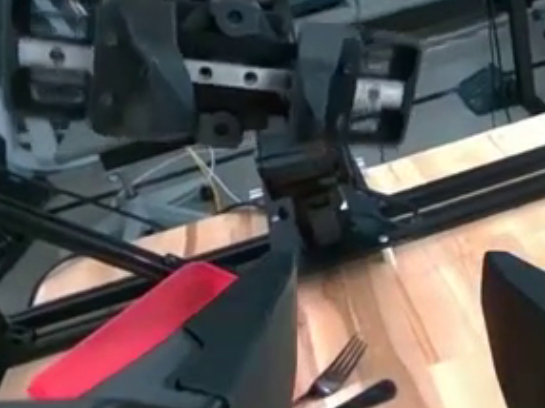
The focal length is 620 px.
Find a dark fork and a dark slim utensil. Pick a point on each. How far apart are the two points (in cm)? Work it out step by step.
Dark fork: at (328, 380), depth ≈ 52.0 cm
Dark slim utensil: at (380, 393), depth ≈ 49.6 cm
Difference in the image plane ≈ 4.2 cm
Depth difference = 52.0 − 49.6 = 2.4 cm
Straight-line distance = √(difference in the image plane² + depth difference²) = √(4.2² + 2.4²) = 4.8 cm
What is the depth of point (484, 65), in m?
3.28
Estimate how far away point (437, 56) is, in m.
3.64
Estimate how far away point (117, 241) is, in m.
0.62
